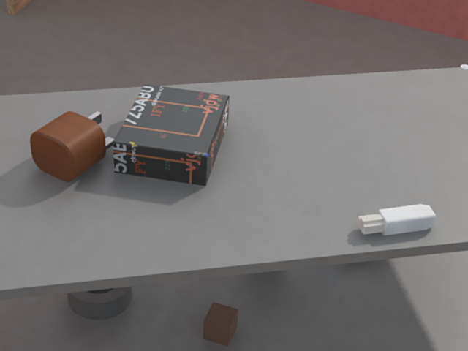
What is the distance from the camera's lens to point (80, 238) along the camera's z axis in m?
0.564

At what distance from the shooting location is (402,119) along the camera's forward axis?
703mm

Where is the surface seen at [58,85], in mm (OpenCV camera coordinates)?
(-668, -340, 3218)

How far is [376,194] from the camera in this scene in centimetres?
61.8

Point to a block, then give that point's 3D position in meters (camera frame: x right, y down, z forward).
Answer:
[220,324], at (-0.010, 0.115, 0.657)

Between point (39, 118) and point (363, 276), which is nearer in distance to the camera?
point (39, 118)

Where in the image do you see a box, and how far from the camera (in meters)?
(172,134), 0.619 meters

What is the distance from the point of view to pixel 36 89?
3.189m

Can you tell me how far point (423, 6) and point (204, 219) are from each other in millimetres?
3309

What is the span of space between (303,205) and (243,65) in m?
2.849

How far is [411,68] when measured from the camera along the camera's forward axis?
346.3cm

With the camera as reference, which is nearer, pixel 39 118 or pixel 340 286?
pixel 39 118

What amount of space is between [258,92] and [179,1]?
3234 mm

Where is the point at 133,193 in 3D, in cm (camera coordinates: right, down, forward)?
(-7.2, 1.3, 60.5)

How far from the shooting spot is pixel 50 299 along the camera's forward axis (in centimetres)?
69.9

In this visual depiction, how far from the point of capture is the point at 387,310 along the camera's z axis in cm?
70.8

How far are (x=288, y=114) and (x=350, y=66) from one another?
9.216 feet

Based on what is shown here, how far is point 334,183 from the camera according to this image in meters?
0.626

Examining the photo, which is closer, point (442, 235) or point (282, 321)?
point (442, 235)
